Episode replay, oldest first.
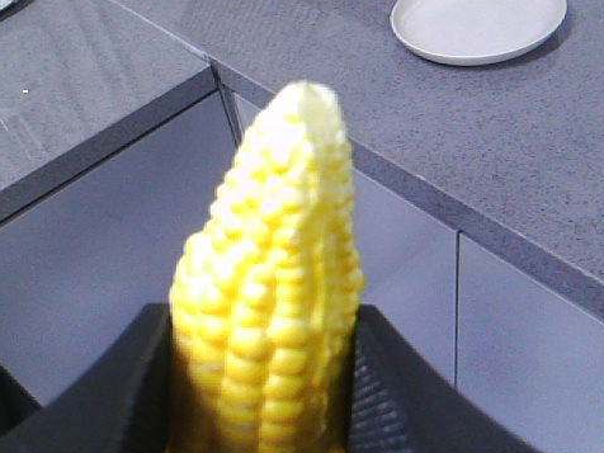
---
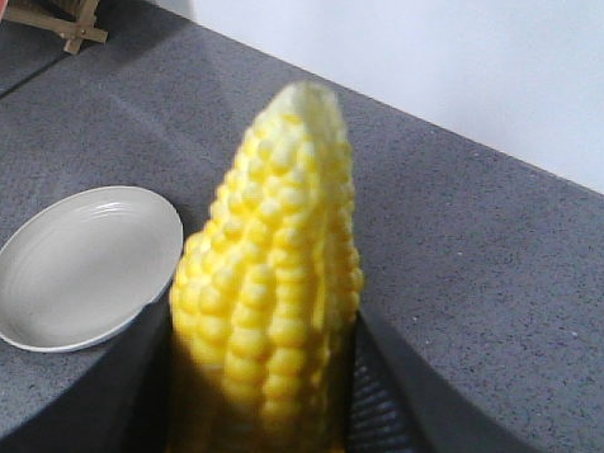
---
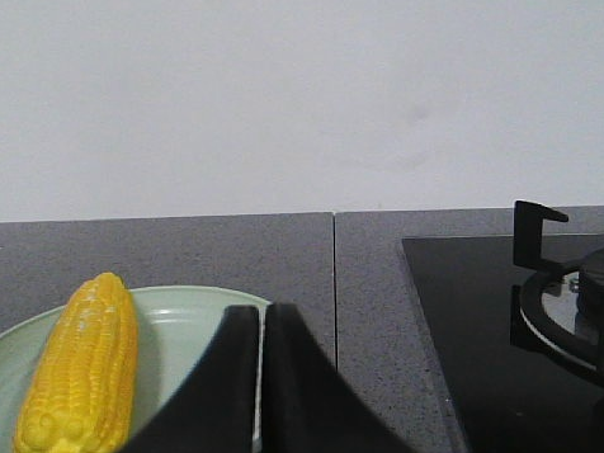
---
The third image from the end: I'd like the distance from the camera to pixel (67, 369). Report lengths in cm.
Pixel (67, 369) sits about 102.0 cm away.
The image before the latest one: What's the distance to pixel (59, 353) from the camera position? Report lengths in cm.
About 56.7 cm.
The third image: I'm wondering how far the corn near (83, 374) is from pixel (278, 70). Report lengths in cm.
Close to 42.8 cm.
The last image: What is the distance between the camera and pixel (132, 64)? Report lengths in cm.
I'd say 65.7 cm.
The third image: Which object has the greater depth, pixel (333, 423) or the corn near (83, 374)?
It's the corn near (83, 374).
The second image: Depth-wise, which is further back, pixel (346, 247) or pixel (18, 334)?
Probably pixel (18, 334).
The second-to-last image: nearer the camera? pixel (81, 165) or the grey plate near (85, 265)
the grey plate near (85, 265)
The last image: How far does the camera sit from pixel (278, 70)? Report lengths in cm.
The camera is 64.4 cm from pixel (278, 70).
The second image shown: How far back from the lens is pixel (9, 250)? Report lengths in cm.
Pixel (9, 250) sits about 64.9 cm away.
